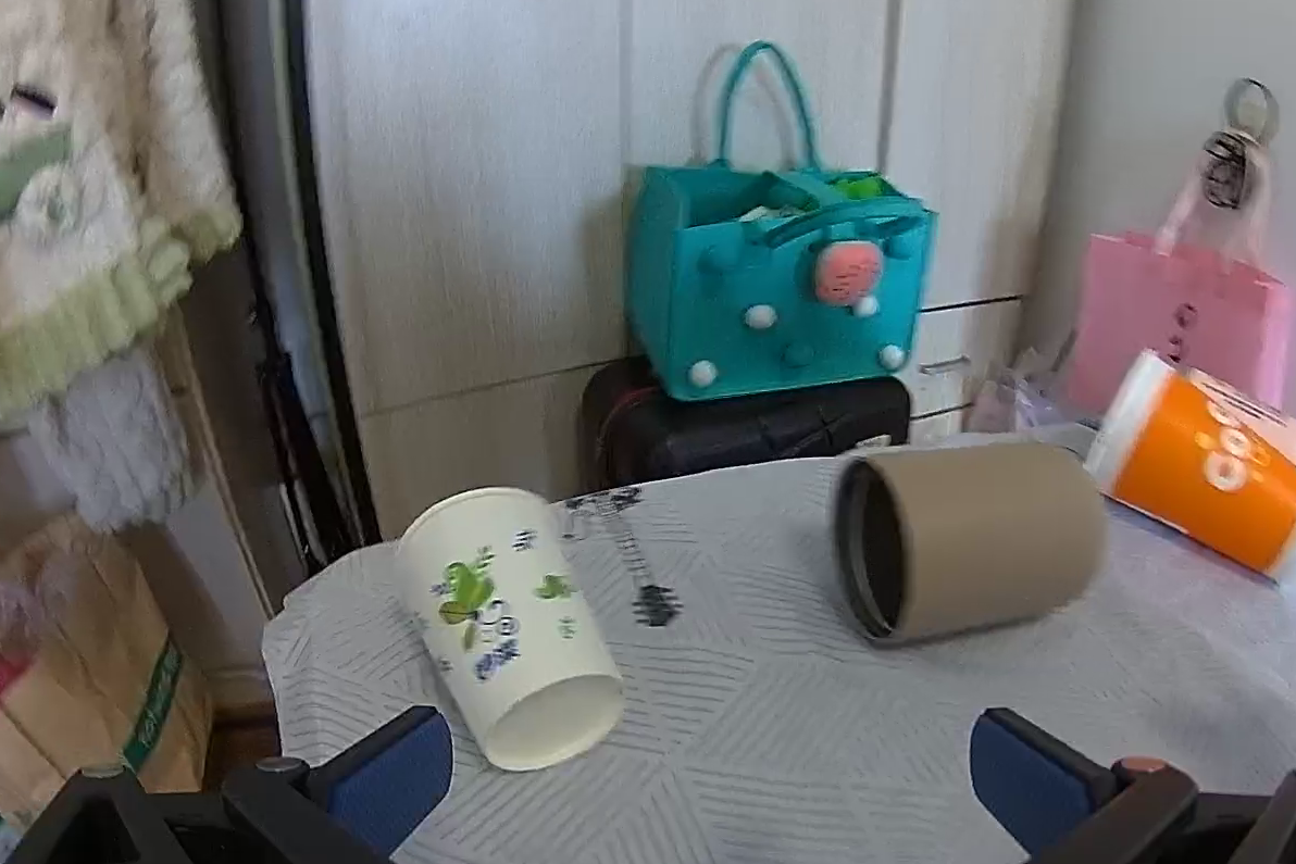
(1) Tell me the width of the tan cup located at column 992, row 534 in the real world.
(A) 12.0 cm
(B) 4.3 cm
(C) 2.6 cm
(D) 7.2 cm
Solution: D
(2) Tell me the width of the white leaf-print cup located at column 514, row 641 in the real world.
(A) 18.0 cm
(B) 3.0 cm
(C) 5.5 cm
(D) 10.0 cm
Solution: C
(3) The white leaf-print cup located at column 514, row 641 — real length?
(A) 10.0 cm
(B) 15.5 cm
(C) 6.5 cm
(D) 4.2 cm
Solution: A
(4) From where this photo was taken, how far away is the orange cup located at column 1179, row 454?
(A) 22.2 cm
(B) 37.3 cm
Solution: B
